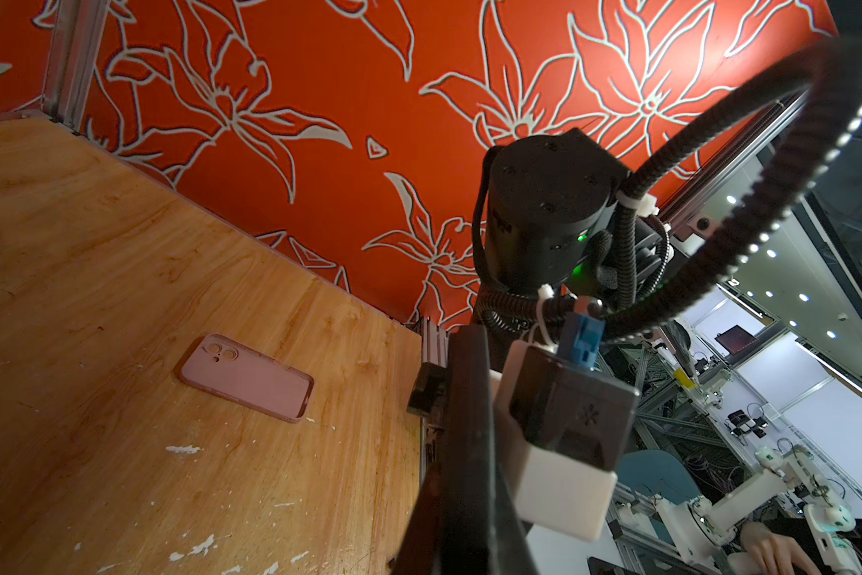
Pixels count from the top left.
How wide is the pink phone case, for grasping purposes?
Roughly 2.8 inches.
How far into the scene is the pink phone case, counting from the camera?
Roughly 17.0 inches.
